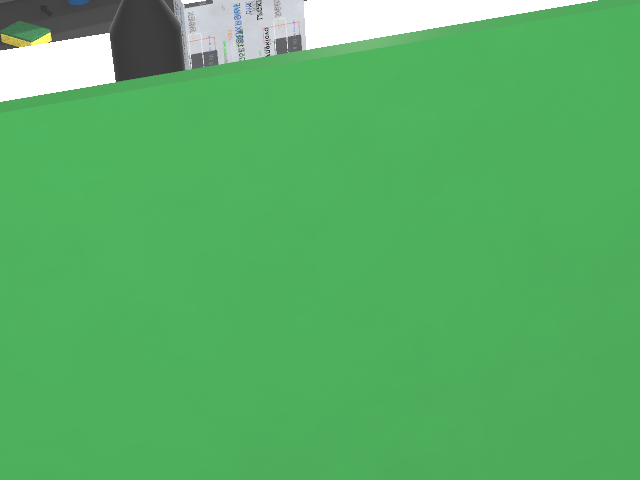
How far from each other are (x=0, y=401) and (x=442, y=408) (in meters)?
0.45

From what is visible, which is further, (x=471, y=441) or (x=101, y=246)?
(x=471, y=441)

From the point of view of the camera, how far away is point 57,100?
4.427 feet

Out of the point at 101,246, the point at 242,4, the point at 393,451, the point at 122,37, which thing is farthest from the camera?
the point at 242,4

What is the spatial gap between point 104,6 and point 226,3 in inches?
57.35

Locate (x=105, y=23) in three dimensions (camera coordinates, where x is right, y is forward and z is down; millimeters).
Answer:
(-457, 3453, -461)

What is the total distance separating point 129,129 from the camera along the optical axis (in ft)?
4.52

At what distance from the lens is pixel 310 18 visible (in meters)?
2.53

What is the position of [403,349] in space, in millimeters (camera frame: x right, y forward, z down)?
(82, 1585, 107)

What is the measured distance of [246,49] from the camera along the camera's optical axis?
216.8 cm

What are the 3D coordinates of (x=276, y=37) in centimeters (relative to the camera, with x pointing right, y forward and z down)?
(-5.8, 217.3, -27.1)

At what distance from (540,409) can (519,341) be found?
9.7cm

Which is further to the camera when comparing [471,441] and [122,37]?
[122,37]

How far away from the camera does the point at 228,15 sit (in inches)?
84.04

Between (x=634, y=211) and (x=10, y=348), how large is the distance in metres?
0.61

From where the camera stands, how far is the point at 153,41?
6.399 ft

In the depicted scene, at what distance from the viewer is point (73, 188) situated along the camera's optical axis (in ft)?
4.56

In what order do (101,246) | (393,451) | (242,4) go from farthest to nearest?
(242,4) → (393,451) → (101,246)

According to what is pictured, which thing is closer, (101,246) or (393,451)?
(101,246)

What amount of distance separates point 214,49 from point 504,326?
28.36 inches

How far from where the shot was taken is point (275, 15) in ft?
7.07

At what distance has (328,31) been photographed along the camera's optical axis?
2.49 meters

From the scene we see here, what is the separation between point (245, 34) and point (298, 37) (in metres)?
0.07
